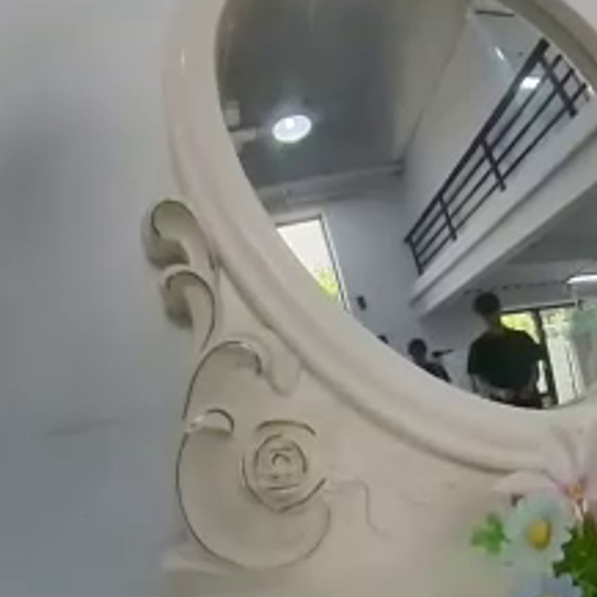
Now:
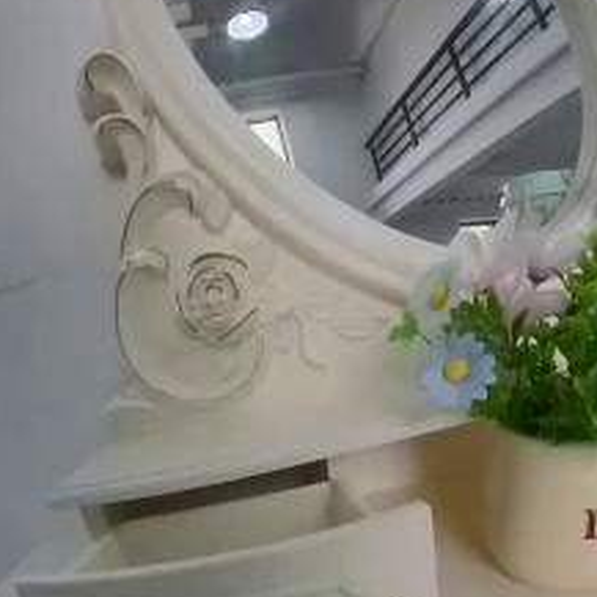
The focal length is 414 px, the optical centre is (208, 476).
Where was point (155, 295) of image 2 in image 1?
[219, 455]
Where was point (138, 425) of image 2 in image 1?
[196, 586]
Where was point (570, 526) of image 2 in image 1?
out of view
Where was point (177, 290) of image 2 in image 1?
[242, 454]
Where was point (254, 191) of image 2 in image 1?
[322, 352]
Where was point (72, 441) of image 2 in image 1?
[125, 588]
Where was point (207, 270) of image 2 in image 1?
[275, 439]
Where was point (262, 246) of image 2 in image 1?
[330, 408]
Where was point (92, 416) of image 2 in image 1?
[147, 566]
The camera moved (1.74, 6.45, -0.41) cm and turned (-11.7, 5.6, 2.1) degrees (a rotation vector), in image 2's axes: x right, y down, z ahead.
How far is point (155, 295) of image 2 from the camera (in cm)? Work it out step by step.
In image 1: (219, 455)
Lens distortion: too large to triangulate
Estimated depth ≈ 31.2 cm
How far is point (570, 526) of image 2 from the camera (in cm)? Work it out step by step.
In image 1: out of view, so can't triangulate
Estimated depth ≈ 15.8 cm
